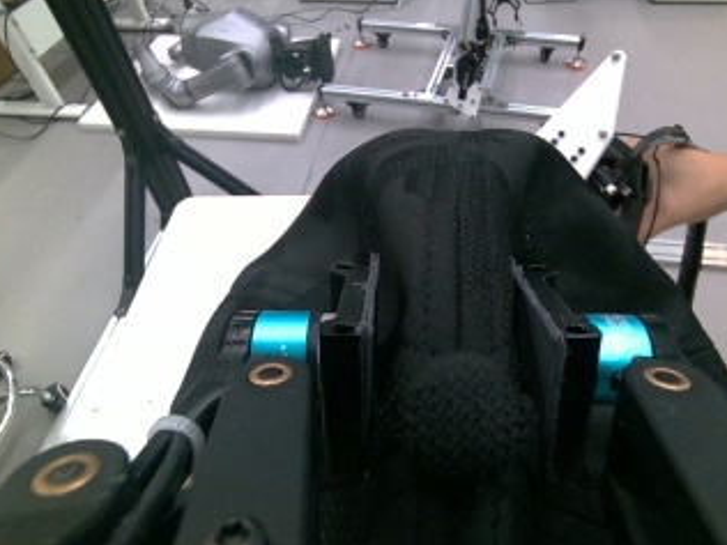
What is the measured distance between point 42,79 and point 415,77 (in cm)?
132.1

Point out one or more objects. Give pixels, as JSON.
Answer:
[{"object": "cap", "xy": [465, 226]}]

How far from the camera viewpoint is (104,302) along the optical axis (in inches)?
50.44

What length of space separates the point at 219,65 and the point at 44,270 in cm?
83.5

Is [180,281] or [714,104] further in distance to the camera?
[714,104]

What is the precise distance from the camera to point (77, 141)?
1781 mm

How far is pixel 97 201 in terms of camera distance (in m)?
1.55

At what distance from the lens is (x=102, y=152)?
172.8 centimetres

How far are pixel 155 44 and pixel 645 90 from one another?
1.78 m

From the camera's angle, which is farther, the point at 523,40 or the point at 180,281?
the point at 523,40

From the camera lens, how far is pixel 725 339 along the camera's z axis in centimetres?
109.5

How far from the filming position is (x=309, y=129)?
5.379 ft

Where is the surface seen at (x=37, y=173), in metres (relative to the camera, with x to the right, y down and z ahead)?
(-1.064, -0.324, 1.669)

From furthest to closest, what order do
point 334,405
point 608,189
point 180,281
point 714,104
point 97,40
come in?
point 714,104 → point 97,40 → point 180,281 → point 608,189 → point 334,405

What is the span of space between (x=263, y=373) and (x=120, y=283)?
1.39 metres

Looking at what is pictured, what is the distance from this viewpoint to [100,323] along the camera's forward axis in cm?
123.8

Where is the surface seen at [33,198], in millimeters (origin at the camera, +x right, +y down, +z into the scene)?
(-1019, -228, 1577)

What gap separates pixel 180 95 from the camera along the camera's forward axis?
67.72 inches
